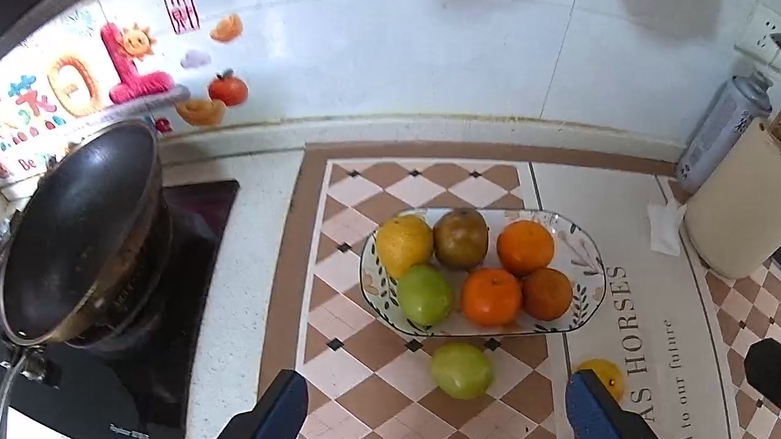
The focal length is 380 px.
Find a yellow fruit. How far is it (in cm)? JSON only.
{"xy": [406, 246], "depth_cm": 37.6}
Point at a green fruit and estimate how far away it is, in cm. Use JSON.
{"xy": [461, 369], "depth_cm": 33.3}
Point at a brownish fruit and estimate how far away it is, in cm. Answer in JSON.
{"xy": [461, 231], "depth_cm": 38.0}
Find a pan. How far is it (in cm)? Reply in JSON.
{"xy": [119, 178], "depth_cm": 36.7}
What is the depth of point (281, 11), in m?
0.339
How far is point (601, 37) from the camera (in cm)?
38.0
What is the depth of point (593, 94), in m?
0.464
